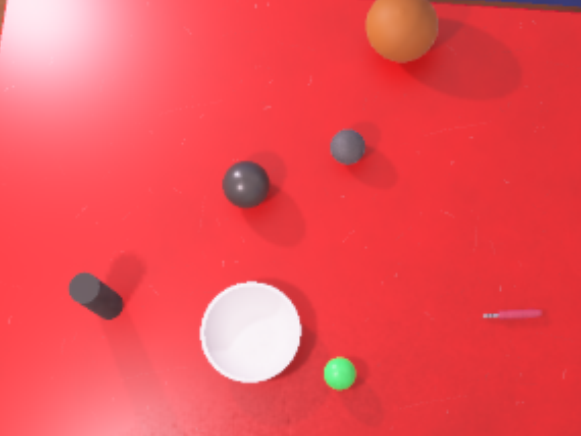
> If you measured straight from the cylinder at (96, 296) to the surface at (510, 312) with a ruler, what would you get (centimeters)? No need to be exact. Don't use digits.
Thirty-five centimetres.
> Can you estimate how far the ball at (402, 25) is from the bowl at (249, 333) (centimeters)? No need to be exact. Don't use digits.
Thirty centimetres.
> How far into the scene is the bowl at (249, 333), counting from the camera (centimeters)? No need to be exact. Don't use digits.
One hundred sixteen centimetres.
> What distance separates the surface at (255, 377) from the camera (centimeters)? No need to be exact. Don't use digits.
One hundred thirteen centimetres.
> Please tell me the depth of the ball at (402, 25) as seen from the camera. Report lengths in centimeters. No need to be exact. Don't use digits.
One hundred fourteen centimetres.
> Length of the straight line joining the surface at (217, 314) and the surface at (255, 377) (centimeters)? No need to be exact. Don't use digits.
Seven centimetres.
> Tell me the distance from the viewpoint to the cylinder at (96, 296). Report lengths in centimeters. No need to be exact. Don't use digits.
One hundred nine centimetres.
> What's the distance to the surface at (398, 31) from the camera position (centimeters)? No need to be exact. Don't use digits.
One hundred fifteen centimetres.
